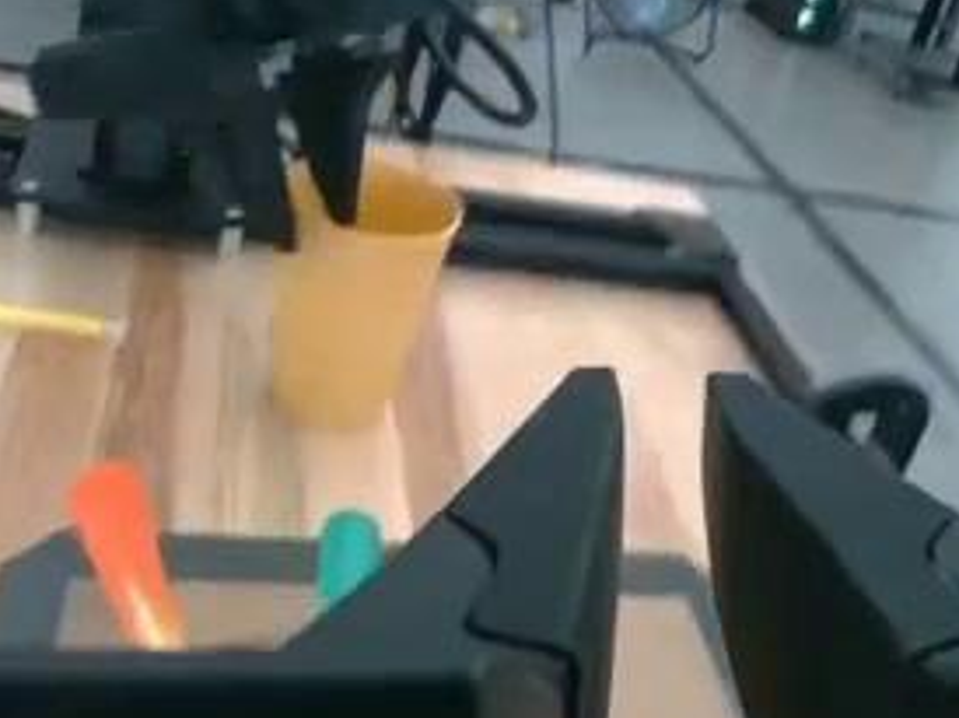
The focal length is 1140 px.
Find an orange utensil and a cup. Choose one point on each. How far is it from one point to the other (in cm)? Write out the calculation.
Orange utensil: at (113, 516), depth ≈ 29.6 cm
Cup: at (355, 292), depth ≈ 48.8 cm
Gap across the image ≈ 5.6 cm
Depth gap = 48.8 − 29.6 = 19.2 cm
Total distance = √(gap across the image² + depth gap²) = √(5.6² + 19.2²) = 20.0 cm
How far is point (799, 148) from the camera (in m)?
3.834
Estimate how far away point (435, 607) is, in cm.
6.2
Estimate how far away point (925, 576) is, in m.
0.066
